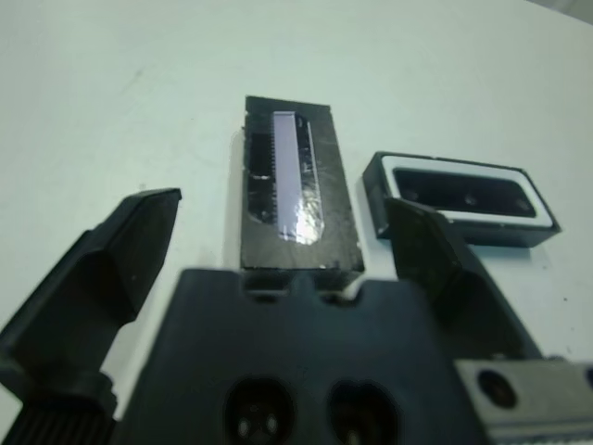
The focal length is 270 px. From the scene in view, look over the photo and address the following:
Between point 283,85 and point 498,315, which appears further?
point 283,85

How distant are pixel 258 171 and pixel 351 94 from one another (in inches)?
5.87

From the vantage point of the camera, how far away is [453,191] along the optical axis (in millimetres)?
164

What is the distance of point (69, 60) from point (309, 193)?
0.215 metres

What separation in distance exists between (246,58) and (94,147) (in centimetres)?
14.6

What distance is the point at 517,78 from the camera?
30.5 cm

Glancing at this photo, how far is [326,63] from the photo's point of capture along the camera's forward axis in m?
0.253

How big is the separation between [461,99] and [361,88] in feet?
0.342

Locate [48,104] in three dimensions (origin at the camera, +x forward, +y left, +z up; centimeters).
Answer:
(17.9, 15.6, 8.0)

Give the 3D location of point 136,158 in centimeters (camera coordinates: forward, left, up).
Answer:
(16.9, 9.1, 4.1)

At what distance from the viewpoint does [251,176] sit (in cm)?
13.7

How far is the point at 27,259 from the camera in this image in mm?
132

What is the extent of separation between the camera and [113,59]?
209 mm

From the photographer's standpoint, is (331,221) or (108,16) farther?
(108,16)

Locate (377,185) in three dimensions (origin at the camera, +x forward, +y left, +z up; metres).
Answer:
(0.163, -0.057, 0.023)

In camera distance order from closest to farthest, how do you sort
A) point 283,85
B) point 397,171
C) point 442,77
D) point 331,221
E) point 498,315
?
point 498,315, point 331,221, point 397,171, point 283,85, point 442,77

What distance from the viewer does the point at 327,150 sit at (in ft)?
0.502

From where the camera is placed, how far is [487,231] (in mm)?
164

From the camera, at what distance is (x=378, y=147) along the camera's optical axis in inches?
8.26

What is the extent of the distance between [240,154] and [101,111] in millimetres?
98

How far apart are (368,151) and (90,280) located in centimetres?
19.0

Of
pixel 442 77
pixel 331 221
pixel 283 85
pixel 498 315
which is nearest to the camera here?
pixel 498 315

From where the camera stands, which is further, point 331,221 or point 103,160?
point 103,160
